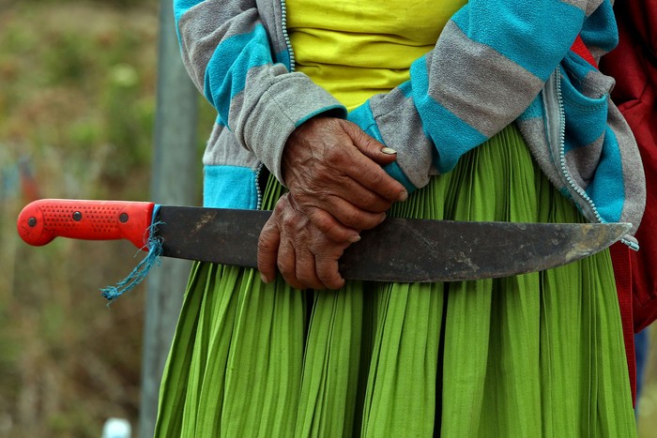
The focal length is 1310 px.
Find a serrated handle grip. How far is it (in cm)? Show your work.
Location: (85, 220)
Edges: (17, 222), (151, 220)
Size in pixels = √((151 - 17)² + (222 - 220)²) = 134 px
Real size ≈ 13.8 cm
Distance = focal length × real size / size in pixels = 1310 × 13.8 / 134 = 134.9 cm
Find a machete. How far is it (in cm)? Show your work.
Location: (360, 260)
Edges: (18, 222), (614, 241)
Size in pixels = √((614 - 18)² + (241 - 222)²) = 596 px
Real size ≈ 55.8 cm
Distance = focal length × real size / size in pixels = 1310 × 55.8 / 596 = 122.6 cm
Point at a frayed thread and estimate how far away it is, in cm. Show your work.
Location: (142, 265)
Edges: (108, 304), (162, 222)
Size in pixels = √((162 - 108)² + (304 - 222)²) = 98 px
Real size ≈ 9.9 cm
Distance = focal length × real size / size in pixels = 1310 × 9.9 / 98 = 132.3 cm
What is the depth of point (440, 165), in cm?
121.1
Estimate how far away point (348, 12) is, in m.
1.256
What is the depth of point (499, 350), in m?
1.232
